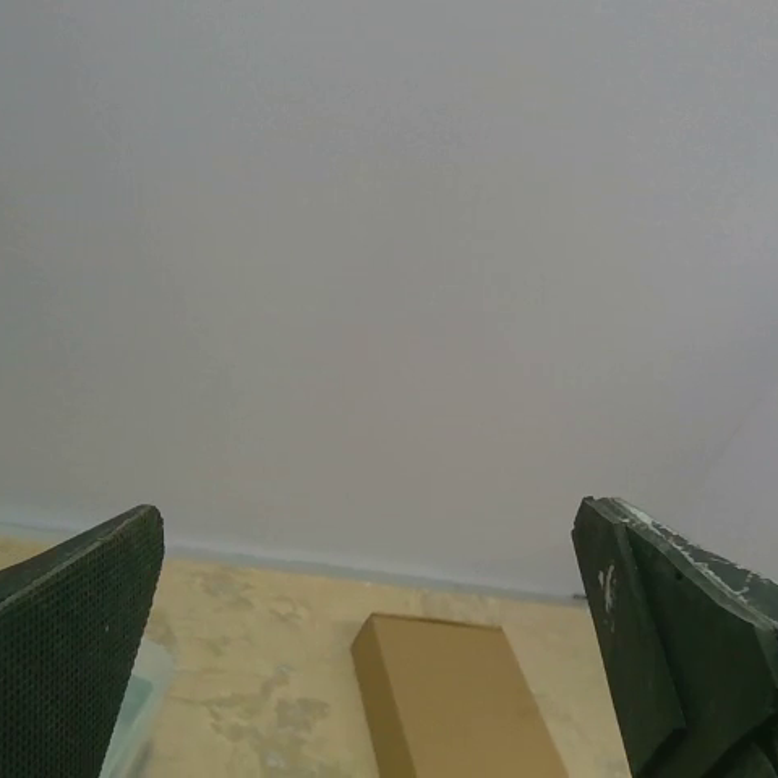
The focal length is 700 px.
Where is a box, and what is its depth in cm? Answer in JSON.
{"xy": [456, 725], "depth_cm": 68.4}
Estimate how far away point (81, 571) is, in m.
0.10
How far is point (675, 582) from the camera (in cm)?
10.1
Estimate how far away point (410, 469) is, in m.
0.86
